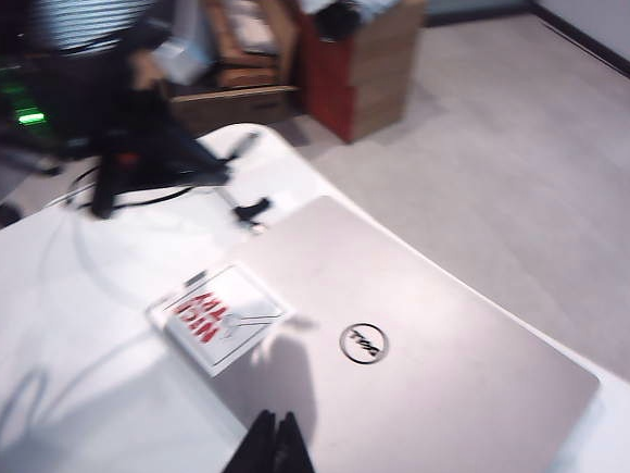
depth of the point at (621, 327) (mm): 1289
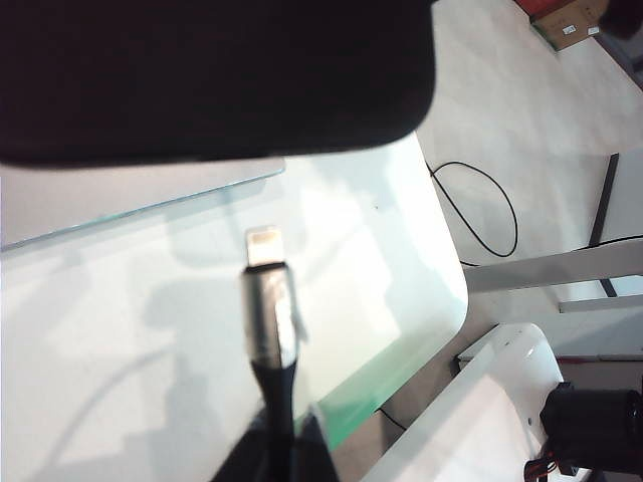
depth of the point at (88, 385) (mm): 219
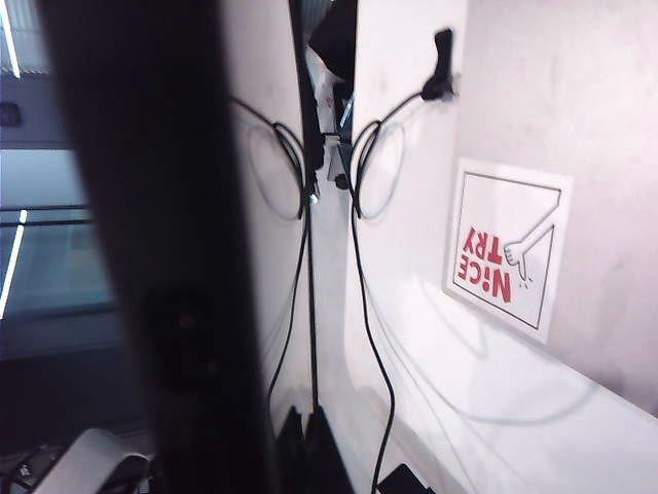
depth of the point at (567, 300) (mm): 240
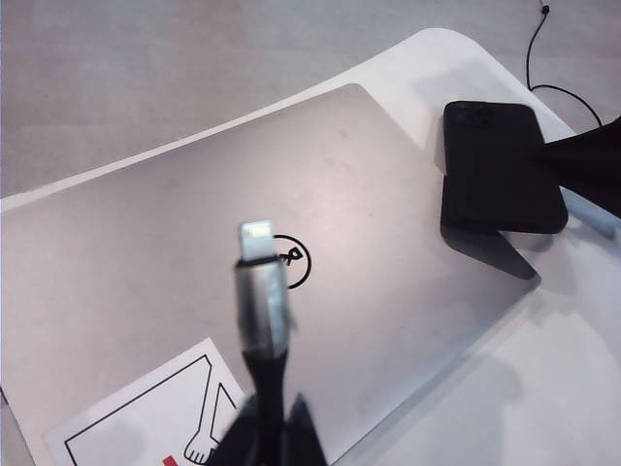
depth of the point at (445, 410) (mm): 282
